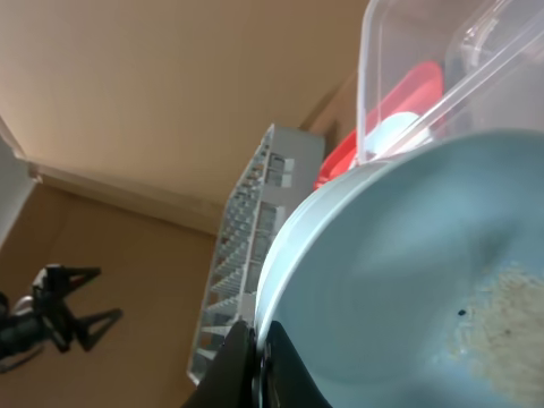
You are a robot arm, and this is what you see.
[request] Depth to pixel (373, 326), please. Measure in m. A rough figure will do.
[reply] Roughly 0.14 meters from the viewpoint.
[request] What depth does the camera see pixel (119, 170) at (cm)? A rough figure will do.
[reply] I'd estimate 113 centimeters.
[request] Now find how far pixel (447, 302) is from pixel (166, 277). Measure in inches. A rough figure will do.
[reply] 40 inches
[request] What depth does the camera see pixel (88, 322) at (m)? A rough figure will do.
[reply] Around 0.58 meters.
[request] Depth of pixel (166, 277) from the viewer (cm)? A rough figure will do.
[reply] 108 centimeters or so.
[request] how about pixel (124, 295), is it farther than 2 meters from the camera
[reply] no
